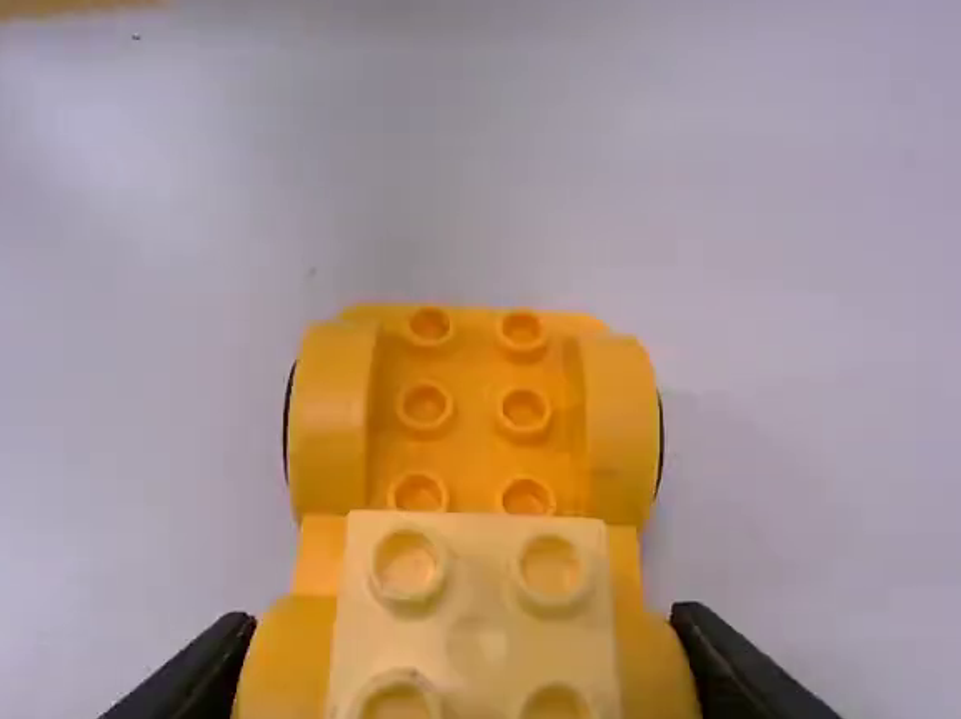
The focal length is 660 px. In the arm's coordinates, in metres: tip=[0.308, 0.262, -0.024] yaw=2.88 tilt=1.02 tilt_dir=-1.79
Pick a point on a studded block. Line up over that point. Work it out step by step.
Studded block: at (473, 668)
Where the gripper would land: (469, 646)
Error right in the picture ≈ 0.002 m
Error up in the picture ≈ -0.008 m
Picture right, in the arm's axes = (cos(yaw), sin(yaw)) = (cos(2.88), sin(2.88)) = (-0.966, 0.259)
Picture up, in the arm's axes = (-sin(yaw), cos(yaw)) = (-0.259, -0.966)
Move = error right × picture right + error up × picture up = 0.002 × (-0.966, 0.259) + (-0.008) × (-0.259, -0.966) = (0.000, 0.008) m
Target = tip + move = (0.308, 0.262) + (0.000, 0.008) = (0.308, 0.270) m
Distance to move = √(0.000² + 0.008²) = 0.008 m
Already lined up (within 0.02 m)? 0.008 < 0.02, so yes
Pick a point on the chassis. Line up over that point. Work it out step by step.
Chassis: at (477, 368)
Where the gripper would land: (469, 646)
Error right in the picture ≈ 0.003 m
Error up in the picture ≈ 0.038 m
Picture right, in the arm's axes = (cos(yaw), sin(yaw)) = (cos(2.88), sin(2.88)) = (-0.966, 0.259)
Picture up, in the arm's axes = (-sin(yaw), cos(yaw)) = (-0.259, -0.966)
Move = error right × picture right + error up × picture up = 0.003 × (-0.966, 0.259) + 0.038 × (-0.259, -0.966) = (-0.013, -0.036) m
Target = tip + move = (0.308, 0.262) + (-0.013, -0.036) = (0.295, 0.226) m
Distance to move = √((-0.013)² + (-0.036)²) = 0.038 m
Already lined up (within 0.02 m)? 0.038 ≥ 0.02, so no
